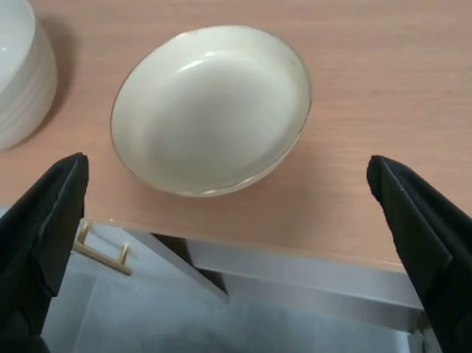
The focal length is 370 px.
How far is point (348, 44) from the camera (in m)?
0.27
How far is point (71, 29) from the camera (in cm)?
35.4
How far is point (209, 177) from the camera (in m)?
0.24
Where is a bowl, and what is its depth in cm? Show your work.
Pixel: (211, 105)
Endpoints: (112, 111), (308, 111)
Size in pixels = 308 - 112 = 196 px
Actual size ~ 13.4 cm
Depth = focal length * actual size / size in pixels = 370 * 13.4 / 196 = 25.3 cm
